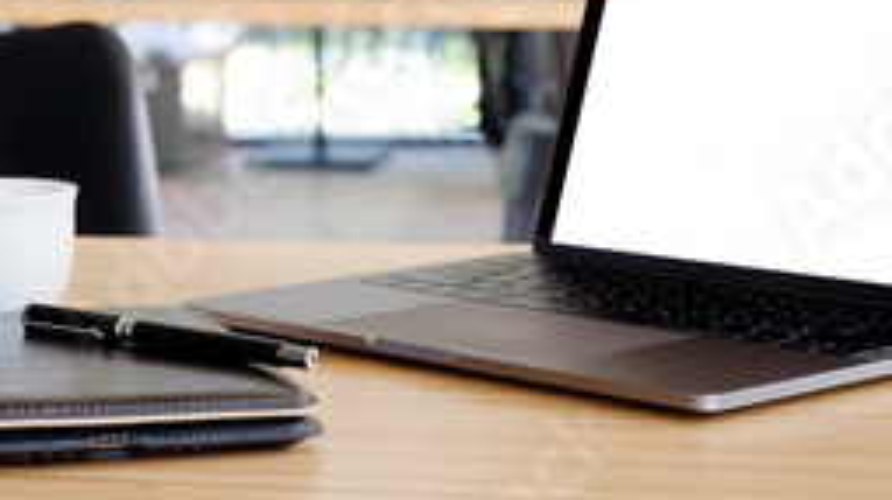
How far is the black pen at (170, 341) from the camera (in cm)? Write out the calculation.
Edge pixels: (20, 311), (316, 366)
Actual size across the line of sight ~ 11.8 cm
Size in the image = sqrt((316 - 20)**2 + (366 - 311)**2) = 301 px
Focal length ~ 2130 px
Depth = focal length * actual size / size in the image = 2130 * 11.8 / 301 = 83.5 cm
